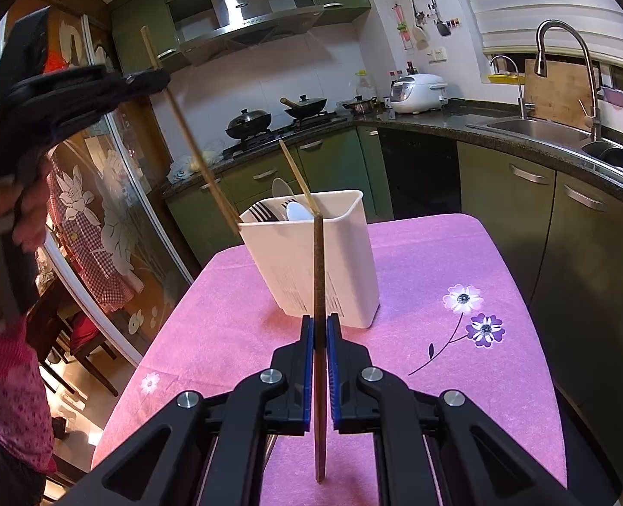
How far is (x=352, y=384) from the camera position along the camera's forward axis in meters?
0.08

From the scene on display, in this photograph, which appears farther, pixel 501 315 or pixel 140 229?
pixel 140 229

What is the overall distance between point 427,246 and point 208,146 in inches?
70.72

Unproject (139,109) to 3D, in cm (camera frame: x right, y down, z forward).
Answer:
(-123.2, -103.7, 139.6)

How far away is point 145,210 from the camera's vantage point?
4.002ft

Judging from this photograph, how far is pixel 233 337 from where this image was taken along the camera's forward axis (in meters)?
0.37

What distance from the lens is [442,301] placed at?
12.16 inches

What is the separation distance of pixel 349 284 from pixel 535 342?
0.23m

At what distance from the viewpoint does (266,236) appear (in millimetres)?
279

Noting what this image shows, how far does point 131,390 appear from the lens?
31.8 cm

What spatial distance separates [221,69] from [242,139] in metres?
0.69

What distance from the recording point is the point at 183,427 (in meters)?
0.05

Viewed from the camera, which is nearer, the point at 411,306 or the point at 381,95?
the point at 411,306

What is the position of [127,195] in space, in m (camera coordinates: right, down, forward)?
(-0.909, -0.289, 1.063)

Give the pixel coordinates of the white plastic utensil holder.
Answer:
[307, 257]

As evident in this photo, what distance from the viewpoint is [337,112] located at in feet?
6.05

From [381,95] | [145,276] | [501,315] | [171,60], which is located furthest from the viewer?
[381,95]

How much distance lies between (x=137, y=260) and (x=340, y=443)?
114.7 cm
